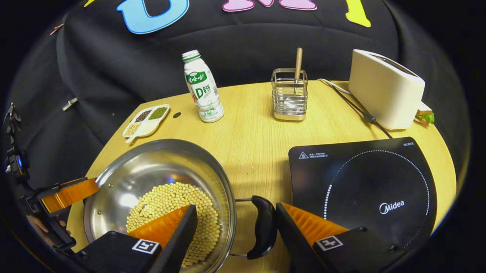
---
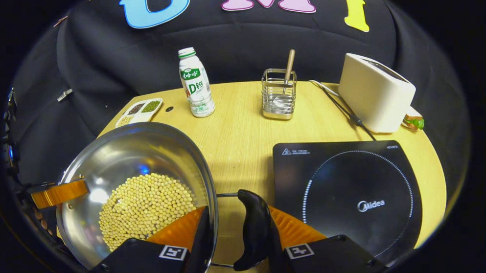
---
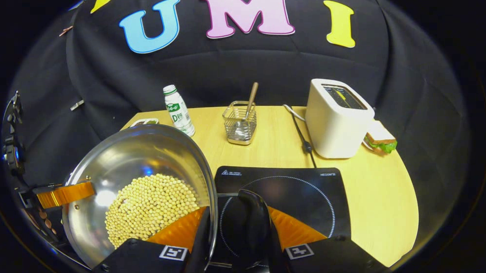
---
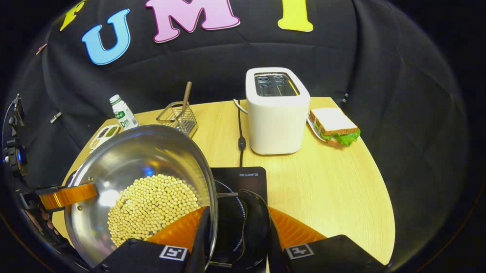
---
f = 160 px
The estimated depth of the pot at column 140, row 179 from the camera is 0.208 m.
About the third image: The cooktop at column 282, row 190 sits 0.279 m from the camera.
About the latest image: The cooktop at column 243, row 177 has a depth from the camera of 0.283 m.
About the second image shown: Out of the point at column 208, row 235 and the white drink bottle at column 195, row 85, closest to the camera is the point at column 208, row 235.
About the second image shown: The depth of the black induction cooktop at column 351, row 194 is 0.162 m.
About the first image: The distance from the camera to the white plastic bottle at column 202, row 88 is 0.322 m.
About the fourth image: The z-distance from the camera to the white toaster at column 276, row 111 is 0.275 m.
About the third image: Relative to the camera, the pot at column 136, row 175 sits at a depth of 0.211 m.
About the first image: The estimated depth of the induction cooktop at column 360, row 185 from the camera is 0.153 m.
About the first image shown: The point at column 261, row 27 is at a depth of 0.455 m.
